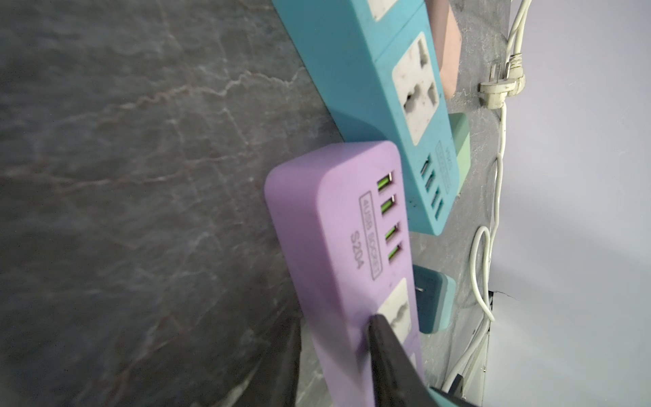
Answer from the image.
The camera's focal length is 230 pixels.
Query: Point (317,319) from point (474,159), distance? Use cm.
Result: 27.6 cm
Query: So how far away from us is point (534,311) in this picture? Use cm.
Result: 44.0 cm
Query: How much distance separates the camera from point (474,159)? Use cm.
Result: 28.1 cm
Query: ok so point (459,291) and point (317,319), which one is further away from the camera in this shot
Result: point (459,291)
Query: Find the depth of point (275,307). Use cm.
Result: 9.6 cm
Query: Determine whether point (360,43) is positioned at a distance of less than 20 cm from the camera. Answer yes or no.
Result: yes
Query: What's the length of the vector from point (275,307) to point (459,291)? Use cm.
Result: 28.1 cm
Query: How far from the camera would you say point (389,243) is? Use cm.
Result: 9.4 cm
